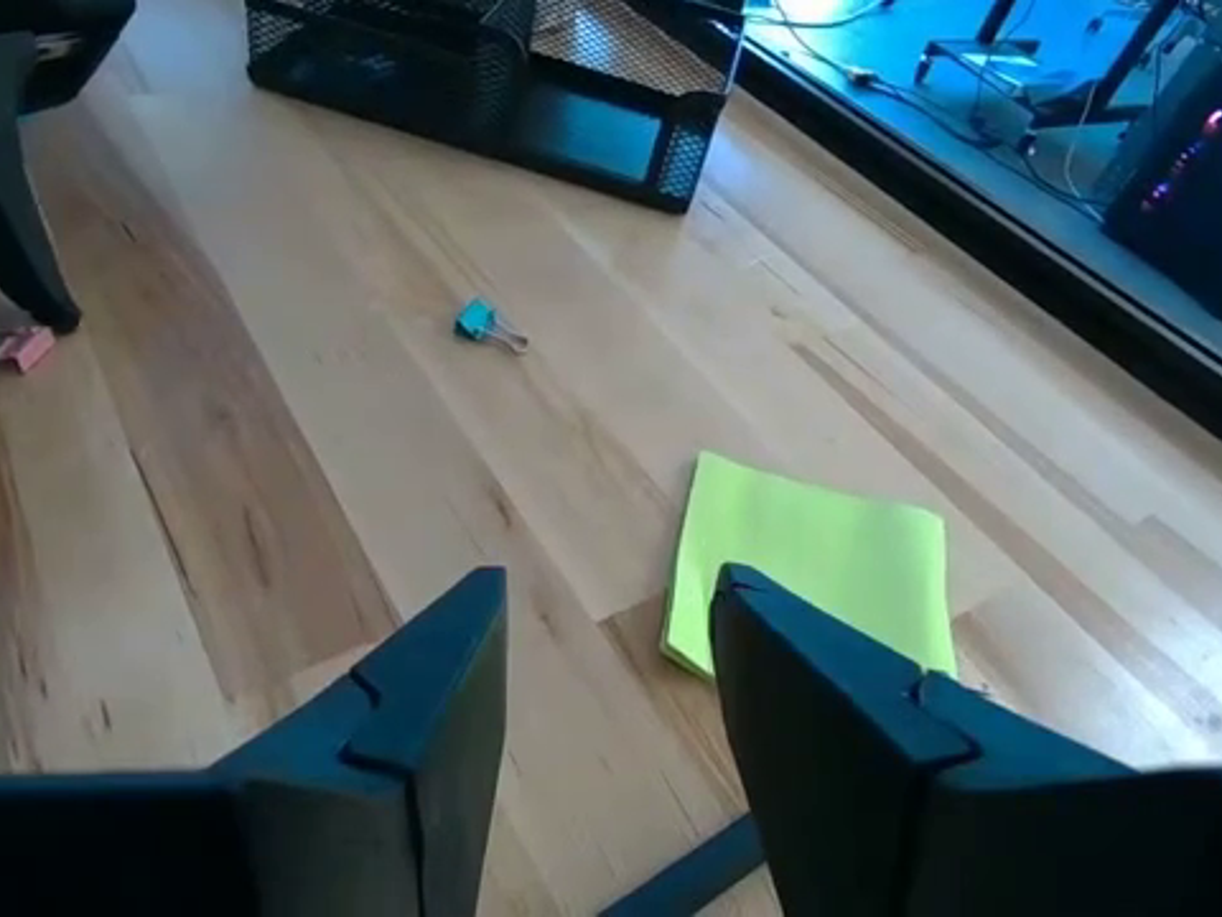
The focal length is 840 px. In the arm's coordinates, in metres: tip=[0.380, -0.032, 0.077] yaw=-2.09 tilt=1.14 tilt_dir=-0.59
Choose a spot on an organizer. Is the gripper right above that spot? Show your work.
Organizer: at (505, 75)
Going straight down, the gripper lands at: (527, 847)
Error right in the image ≈ -0.021 m
Error up in the image ≈ 0.293 m
Image right, in the arm's axes = (cos(yaw), sin(yaw)) = (cos(-2.09), sin(-2.09)) = (-0.496, -0.868)
Image up, in the arm's axes = (-sin(yaw), cos(yaw)) = (0.868, -0.496)
Move = error right * image right + error up * image up = -0.021 * (-0.496, -0.868) + 0.293 * (0.868, -0.496) = (0.265, -0.127) m
Target = tip + move = (0.380, -0.032) + (0.265, -0.127) = (0.645, -0.159) m
Distance to move = sqrt(0.265^2 + (-0.127)^2) = 0.294 m
Lined up (within 0.02 m)? 0.294 >= 0.02, so no
